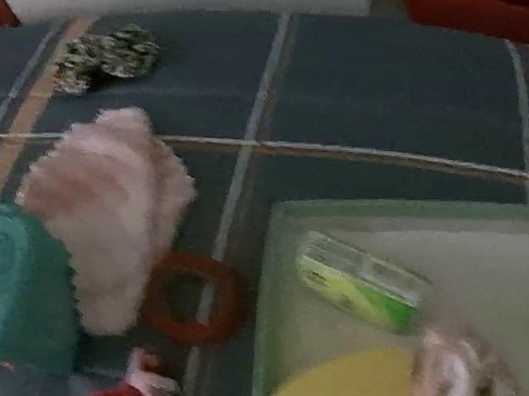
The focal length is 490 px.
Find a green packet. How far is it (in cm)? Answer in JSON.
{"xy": [360, 280], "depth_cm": 23.7}
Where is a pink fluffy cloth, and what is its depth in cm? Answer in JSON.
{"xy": [112, 218], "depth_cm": 30.3}
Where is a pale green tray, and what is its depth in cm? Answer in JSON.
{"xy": [487, 214], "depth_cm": 27.1}
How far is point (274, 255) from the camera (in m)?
0.277
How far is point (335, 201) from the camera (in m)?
0.274
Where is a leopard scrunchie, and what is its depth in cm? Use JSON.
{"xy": [108, 59], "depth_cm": 35.4}
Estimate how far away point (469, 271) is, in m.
0.281
